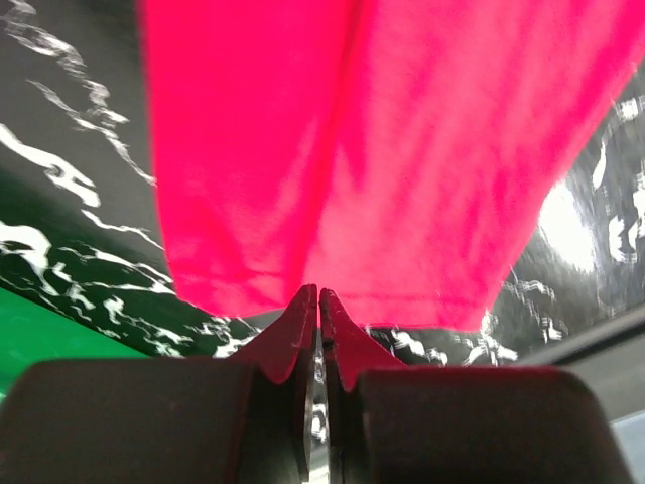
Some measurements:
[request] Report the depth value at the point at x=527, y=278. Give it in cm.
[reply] 24.2 cm
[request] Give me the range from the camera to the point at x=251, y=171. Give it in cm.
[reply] 18.2 cm
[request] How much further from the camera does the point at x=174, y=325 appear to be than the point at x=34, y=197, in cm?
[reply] 6.3 cm
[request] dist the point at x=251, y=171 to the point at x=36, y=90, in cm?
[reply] 9.0 cm
